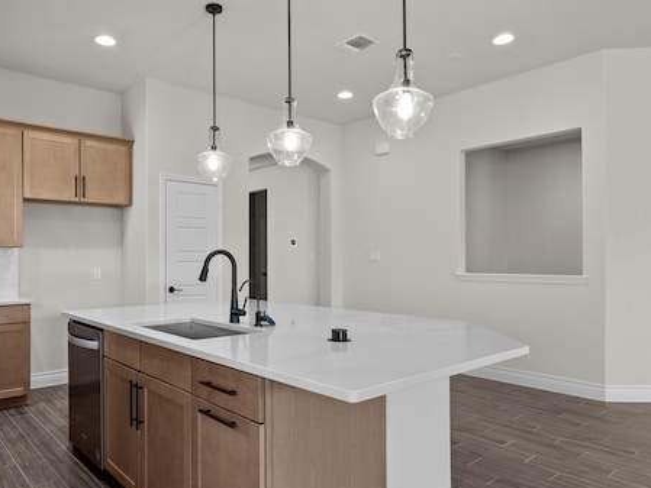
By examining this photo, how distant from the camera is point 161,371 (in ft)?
6.72

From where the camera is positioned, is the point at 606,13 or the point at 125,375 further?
the point at 606,13

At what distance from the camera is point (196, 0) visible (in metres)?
3.29

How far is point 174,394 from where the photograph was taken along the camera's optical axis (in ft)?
6.42

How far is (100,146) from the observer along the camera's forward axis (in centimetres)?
452

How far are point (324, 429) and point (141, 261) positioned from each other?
3368mm

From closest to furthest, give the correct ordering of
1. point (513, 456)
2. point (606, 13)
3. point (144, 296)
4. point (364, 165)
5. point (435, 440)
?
point (435, 440) → point (513, 456) → point (606, 13) → point (144, 296) → point (364, 165)

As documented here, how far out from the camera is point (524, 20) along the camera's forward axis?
149 inches

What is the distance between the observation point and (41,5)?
10.6 ft

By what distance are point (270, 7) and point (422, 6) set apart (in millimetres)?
1016

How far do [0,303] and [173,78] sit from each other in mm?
2461

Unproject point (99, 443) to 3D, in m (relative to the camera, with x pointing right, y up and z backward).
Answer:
(-1.21, -1.07, -2.56)

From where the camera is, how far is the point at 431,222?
544 centimetres

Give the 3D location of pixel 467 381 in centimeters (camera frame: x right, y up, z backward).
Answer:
(137, -135, -497)

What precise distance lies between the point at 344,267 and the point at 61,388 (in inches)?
137

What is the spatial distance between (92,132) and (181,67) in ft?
3.80

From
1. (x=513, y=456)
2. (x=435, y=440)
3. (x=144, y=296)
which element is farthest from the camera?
(x=144, y=296)

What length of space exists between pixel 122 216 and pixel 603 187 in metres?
4.36

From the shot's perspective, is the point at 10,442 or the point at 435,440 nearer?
the point at 435,440

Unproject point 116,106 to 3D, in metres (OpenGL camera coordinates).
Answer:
(-2.11, 1.38, -4.97)

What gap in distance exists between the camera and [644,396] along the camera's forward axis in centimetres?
426

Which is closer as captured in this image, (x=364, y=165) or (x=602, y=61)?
(x=602, y=61)

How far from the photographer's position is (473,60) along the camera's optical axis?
4467mm
